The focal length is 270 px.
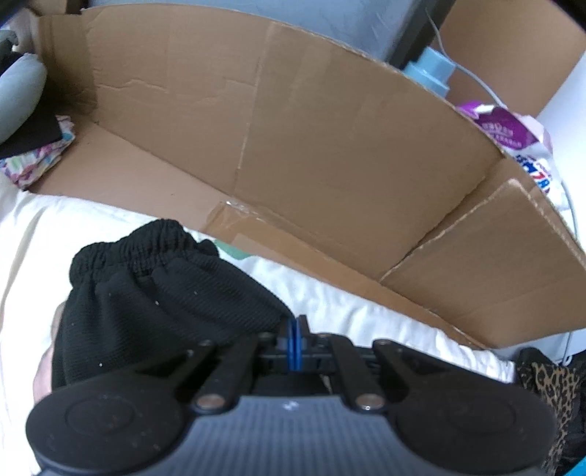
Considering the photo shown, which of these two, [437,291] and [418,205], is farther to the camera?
[437,291]

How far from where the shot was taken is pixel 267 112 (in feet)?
0.744

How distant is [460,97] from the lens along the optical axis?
0.324 meters

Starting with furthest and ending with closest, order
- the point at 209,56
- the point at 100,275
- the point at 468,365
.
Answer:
the point at 468,365 → the point at 209,56 → the point at 100,275

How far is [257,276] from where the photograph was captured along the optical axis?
26.6 centimetres

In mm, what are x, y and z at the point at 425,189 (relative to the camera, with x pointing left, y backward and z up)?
(-115, -207, 61)

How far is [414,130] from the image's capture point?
0.177 meters

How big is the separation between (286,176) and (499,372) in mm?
382

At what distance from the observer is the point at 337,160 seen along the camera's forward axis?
0.762 feet

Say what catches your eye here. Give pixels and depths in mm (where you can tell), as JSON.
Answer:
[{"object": "black shorts", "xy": [158, 293], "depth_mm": 156}, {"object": "bent cardboard sheet", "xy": [311, 146], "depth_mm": 234}, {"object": "purple-and-white packet", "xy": [513, 135]}, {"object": "white sheet", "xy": [351, 304], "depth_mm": 276}]

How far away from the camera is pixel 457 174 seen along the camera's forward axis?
17.9 cm

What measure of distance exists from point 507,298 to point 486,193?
149 mm

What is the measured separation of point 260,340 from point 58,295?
226 mm

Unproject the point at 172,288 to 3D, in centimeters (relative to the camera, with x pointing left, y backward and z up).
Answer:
(7.2, -15.5, -1.7)

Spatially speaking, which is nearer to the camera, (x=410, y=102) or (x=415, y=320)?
(x=410, y=102)

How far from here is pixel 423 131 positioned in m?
0.173

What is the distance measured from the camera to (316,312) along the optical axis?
0.860 feet

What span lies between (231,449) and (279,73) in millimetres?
246
